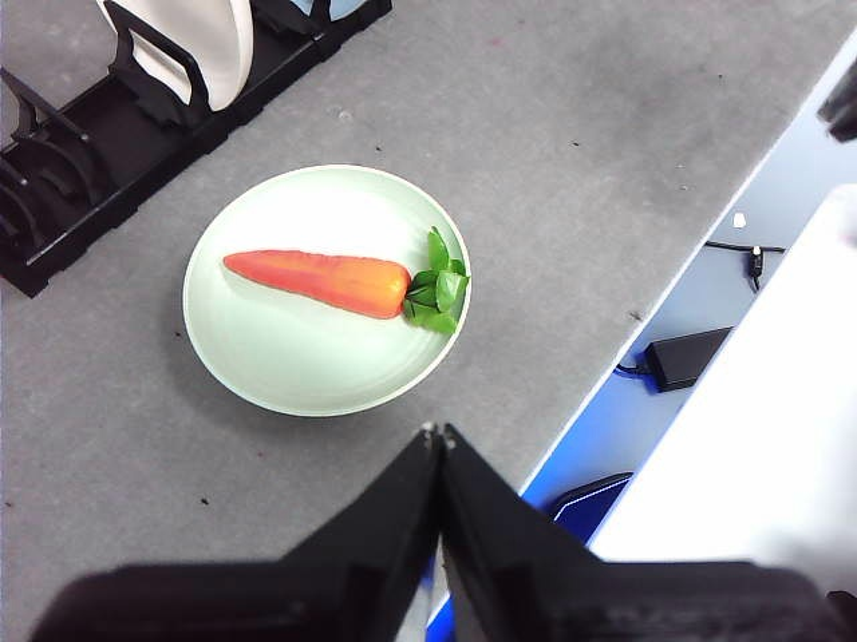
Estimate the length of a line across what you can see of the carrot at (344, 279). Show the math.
Actual span ~ 13.0 cm
Opposite edges: (236, 252), (405, 295)
Span in the image = sqrt((405 - 236)**2 + (295 - 252)**2) = 174 px
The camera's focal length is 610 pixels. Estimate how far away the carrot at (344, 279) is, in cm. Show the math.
Distance = focal length * actual span / span in the image = 610 * 13.0 / 174 = 45.6 cm
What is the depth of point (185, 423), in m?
0.412
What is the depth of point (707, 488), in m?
0.380
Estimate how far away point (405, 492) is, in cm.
9.8
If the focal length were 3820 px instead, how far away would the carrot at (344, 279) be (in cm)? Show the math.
Distance = focal length * actual span / span in the image = 3820 * 13.0 / 174 = 285.4 cm
